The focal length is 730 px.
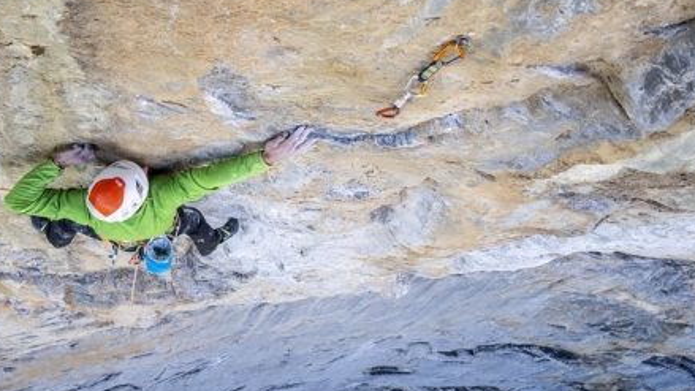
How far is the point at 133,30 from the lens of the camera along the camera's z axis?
2.40 meters

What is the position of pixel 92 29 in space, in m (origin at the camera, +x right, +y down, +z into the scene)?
(-0.82, -0.54, 2.39)

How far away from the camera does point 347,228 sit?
4128 millimetres

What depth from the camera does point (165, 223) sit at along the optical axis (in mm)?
3603

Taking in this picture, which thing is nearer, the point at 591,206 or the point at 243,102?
the point at 243,102

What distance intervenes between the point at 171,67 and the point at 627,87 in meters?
1.60

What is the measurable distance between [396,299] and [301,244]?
4.12ft

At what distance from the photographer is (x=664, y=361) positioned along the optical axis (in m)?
5.85

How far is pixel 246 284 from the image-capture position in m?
4.83

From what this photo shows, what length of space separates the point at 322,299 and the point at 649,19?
3543 millimetres

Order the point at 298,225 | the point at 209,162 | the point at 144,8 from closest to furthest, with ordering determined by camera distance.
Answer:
the point at 144,8, the point at 209,162, the point at 298,225

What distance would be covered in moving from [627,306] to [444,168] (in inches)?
92.2

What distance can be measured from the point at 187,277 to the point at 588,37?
314 centimetres

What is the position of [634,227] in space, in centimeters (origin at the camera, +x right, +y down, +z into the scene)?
(149, 17, 381)

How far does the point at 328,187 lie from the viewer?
3.67 meters

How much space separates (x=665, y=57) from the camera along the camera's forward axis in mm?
2372

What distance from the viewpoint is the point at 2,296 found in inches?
177

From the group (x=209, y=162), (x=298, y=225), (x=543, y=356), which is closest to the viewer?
(x=209, y=162)

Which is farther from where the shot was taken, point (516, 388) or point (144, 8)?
point (516, 388)

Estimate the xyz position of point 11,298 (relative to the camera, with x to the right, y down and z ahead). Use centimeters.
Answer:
(-207, 63, 454)

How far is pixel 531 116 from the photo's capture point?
2908mm

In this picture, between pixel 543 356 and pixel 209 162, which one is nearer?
pixel 209 162

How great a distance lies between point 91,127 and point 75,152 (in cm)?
18
